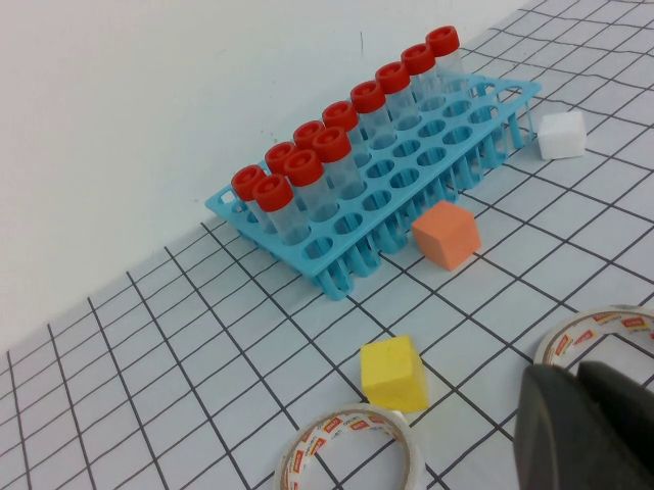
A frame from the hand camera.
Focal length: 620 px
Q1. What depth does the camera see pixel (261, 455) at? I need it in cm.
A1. About 42.5cm.

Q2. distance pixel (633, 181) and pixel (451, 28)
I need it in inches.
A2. Just about 8.8in.

